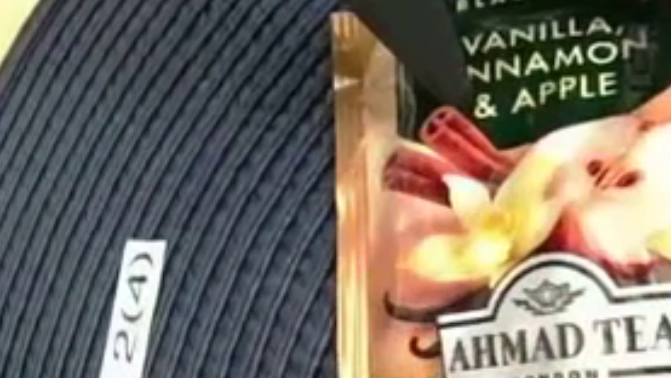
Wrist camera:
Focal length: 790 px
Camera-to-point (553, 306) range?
11.0 cm
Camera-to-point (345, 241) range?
12.7 cm
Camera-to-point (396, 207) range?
12.5 cm
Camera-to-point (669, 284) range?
10.5 cm
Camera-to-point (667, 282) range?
10.6 cm
